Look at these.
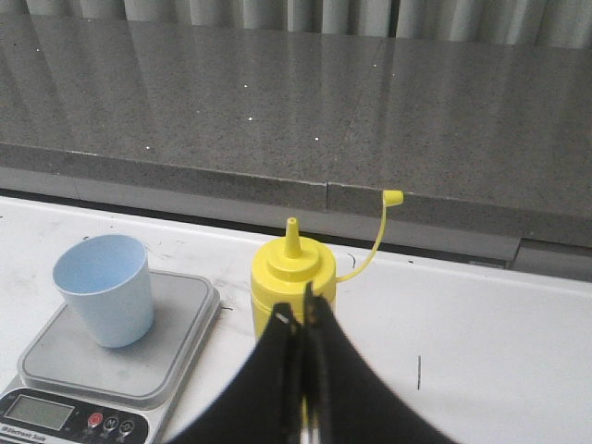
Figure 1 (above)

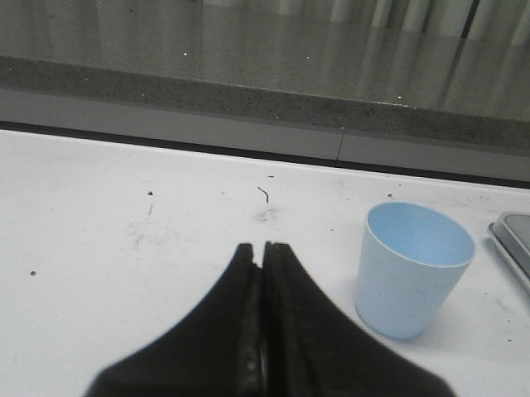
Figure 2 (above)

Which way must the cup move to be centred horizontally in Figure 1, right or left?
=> right
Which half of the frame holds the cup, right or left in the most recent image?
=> right
